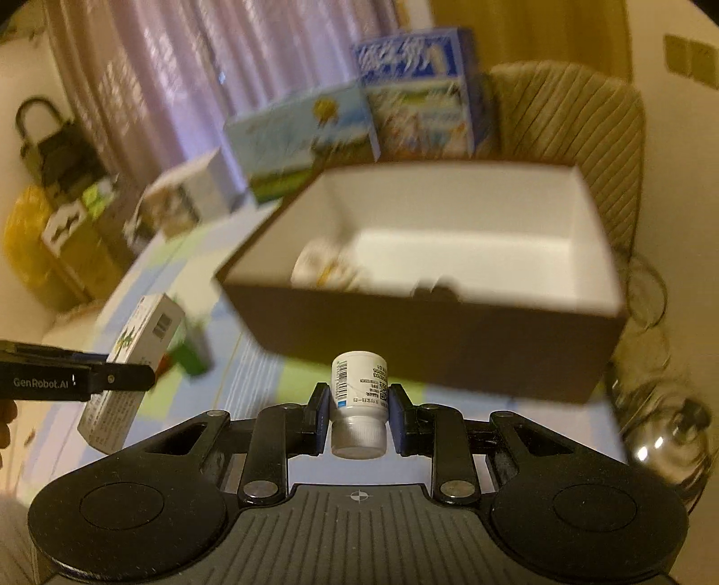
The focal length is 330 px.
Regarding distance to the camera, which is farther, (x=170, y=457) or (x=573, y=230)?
(x=573, y=230)

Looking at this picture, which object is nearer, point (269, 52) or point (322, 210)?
point (322, 210)

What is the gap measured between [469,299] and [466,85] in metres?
0.472

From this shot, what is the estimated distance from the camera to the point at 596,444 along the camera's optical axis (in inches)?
8.22

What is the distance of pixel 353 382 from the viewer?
0.133m

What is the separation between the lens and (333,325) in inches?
10.67

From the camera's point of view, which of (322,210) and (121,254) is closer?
(322,210)

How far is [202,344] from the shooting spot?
16.47 inches

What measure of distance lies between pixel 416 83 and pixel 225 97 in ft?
4.044

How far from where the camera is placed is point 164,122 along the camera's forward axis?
1344 millimetres

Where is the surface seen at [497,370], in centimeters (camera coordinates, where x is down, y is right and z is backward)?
(4.5, 10.5, -23.7)

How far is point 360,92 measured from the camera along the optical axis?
0.525 meters

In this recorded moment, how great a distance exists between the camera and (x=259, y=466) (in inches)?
2.54

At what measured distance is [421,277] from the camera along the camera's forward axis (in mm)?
404

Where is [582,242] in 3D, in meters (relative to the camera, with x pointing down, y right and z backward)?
(-0.073, 0.239, -0.296)

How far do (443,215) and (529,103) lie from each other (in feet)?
1.338

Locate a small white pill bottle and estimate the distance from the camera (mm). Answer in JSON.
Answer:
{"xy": [359, 391], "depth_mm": 131}

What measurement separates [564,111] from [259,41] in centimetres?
131.3
